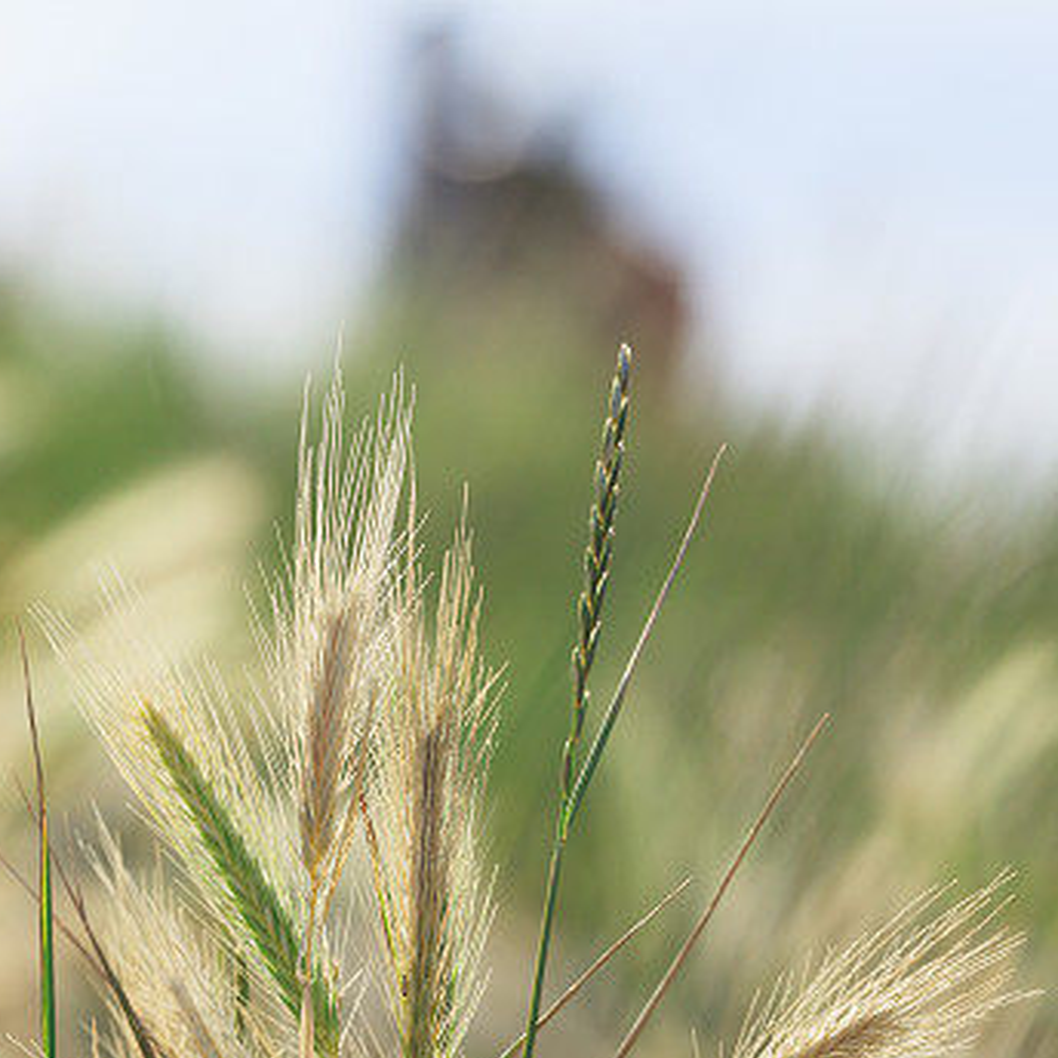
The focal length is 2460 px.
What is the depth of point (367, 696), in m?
0.36
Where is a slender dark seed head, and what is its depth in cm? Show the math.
Position in the image: (598, 552)
Opposite edges: (567, 791), (625, 342)
Span in pixels = √((625 − 567)² + (791 − 342)²) = 453 px
True span ≈ 6.9 cm
Distance from the camera = focal length × true span / span in pixels = 2460 × 6.9 / 453 = 37.5 cm
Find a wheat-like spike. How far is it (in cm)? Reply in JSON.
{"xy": [432, 822], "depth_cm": 36.3}
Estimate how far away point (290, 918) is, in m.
0.38
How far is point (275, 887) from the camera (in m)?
0.38
